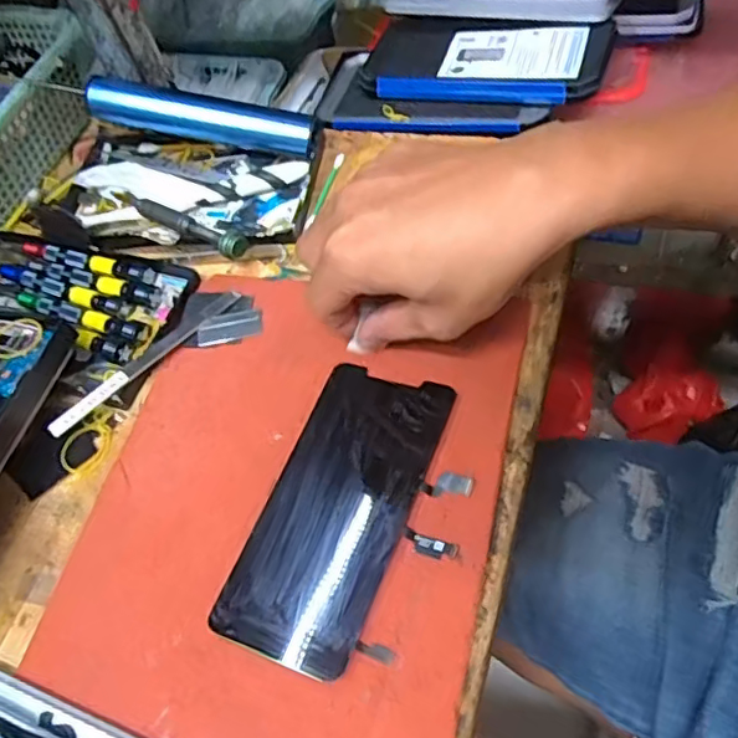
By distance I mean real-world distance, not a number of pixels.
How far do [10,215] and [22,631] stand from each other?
0.290m

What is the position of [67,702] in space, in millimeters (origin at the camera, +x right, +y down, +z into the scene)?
(-133, 147, 306)

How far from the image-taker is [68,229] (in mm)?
454

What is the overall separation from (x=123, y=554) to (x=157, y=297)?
6.35 inches

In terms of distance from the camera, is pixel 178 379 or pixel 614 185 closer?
pixel 614 185

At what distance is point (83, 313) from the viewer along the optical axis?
0.426 m

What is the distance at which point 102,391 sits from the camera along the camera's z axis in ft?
1.263

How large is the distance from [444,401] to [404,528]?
0.070 meters

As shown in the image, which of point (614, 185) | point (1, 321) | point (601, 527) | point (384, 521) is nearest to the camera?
point (614, 185)

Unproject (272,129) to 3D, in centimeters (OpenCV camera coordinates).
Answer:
(-6.4, -15.9, 46.3)

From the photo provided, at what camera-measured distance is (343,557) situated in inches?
12.58

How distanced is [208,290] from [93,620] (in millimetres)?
197

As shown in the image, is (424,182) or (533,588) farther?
(533,588)

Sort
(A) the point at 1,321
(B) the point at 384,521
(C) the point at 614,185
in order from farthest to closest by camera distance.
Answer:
(A) the point at 1,321, (B) the point at 384,521, (C) the point at 614,185

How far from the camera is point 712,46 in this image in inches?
20.25

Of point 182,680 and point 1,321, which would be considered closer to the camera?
point 182,680

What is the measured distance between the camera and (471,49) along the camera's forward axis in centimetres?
51.5

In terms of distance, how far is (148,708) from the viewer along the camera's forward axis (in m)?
0.299

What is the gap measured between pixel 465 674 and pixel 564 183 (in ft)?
0.672

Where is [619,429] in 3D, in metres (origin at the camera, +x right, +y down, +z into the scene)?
(0.340, 0.082, 0.944)

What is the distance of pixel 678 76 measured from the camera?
51.8cm

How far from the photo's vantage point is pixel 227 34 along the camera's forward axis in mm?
747

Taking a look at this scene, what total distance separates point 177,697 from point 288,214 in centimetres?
29.1
